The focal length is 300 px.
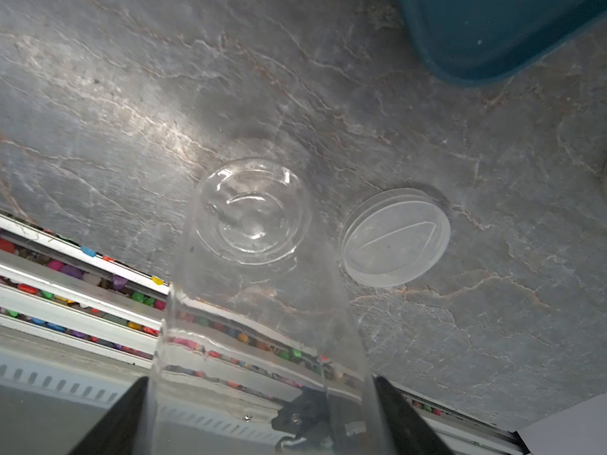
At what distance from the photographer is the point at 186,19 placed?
11.6 centimetres

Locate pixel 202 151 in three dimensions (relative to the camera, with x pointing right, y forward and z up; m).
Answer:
(-0.052, 0.148, 0.036)

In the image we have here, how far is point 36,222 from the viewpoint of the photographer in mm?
148

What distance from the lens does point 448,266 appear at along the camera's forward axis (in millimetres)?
232

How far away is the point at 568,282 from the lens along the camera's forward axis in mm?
269

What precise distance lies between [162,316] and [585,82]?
0.281 meters

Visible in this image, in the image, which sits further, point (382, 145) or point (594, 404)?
point (594, 404)

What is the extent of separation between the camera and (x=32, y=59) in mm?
110

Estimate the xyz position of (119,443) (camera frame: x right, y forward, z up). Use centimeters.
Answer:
(-4.6, 7.0, -5.0)

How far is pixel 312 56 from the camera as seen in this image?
13.5 cm

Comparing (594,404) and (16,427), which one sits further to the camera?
(594,404)

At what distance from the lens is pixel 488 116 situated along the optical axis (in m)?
0.171

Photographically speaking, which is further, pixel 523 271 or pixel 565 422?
pixel 565 422

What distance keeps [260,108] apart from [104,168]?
0.276 ft

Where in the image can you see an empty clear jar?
[259, 312]

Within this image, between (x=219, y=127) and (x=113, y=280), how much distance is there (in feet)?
0.461

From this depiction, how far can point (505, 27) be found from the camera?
14.5cm

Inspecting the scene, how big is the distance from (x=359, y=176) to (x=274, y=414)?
0.119 meters
